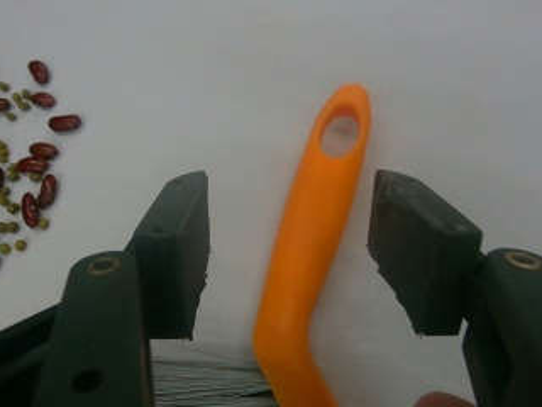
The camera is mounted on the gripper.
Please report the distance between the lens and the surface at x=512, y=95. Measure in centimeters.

16.1 centimeters

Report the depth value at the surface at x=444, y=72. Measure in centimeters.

16.9 centimeters

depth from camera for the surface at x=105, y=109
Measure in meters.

0.183 meters

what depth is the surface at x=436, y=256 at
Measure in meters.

0.074 meters

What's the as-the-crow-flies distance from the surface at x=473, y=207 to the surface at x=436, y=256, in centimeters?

8.7 centimeters

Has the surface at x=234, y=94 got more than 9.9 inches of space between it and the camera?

no

